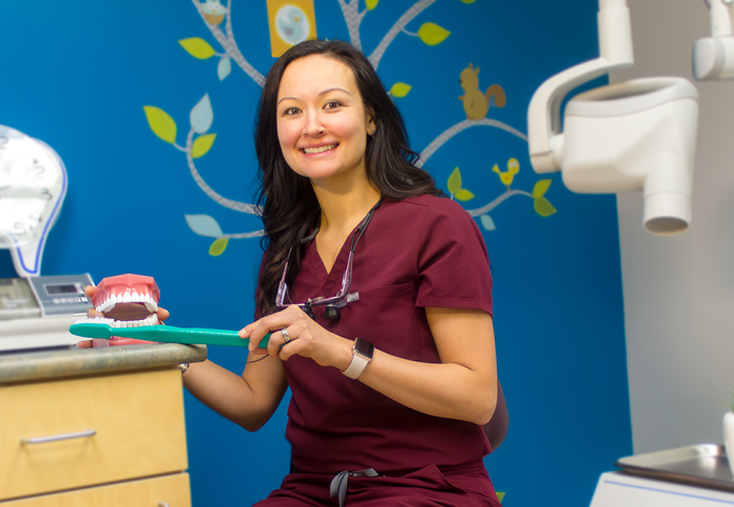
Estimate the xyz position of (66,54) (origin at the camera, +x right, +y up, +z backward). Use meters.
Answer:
(-0.74, 0.49, -1.68)

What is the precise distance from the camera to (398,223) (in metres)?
1.28

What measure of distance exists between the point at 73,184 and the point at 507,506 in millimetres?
1734

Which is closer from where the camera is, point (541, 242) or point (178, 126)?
point (178, 126)

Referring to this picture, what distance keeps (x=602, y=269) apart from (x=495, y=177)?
2.01 ft

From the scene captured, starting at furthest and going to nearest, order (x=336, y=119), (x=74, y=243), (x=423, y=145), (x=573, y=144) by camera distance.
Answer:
(x=423, y=145) > (x=74, y=243) > (x=336, y=119) > (x=573, y=144)

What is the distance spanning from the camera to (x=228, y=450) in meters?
1.87

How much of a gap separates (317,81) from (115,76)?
70 centimetres

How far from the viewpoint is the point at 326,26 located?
209 cm

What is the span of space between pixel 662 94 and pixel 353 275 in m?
0.71

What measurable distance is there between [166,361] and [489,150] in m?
1.64

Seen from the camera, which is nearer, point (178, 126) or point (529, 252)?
point (178, 126)

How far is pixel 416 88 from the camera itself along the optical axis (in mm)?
2266

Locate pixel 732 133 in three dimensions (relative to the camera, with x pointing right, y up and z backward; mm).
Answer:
(1214, 398, -2273)

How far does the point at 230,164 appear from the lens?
75.9 inches

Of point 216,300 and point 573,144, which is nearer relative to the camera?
point 573,144

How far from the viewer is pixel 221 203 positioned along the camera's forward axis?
6.27ft

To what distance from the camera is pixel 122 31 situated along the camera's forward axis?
69.2 inches

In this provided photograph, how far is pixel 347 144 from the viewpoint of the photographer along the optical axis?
1321 millimetres

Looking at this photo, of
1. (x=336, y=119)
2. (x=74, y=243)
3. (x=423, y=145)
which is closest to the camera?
(x=336, y=119)

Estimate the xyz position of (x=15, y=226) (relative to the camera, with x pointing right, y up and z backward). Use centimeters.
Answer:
(-75, 6, -146)

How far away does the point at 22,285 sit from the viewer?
1.43 m

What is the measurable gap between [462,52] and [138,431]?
1791 millimetres
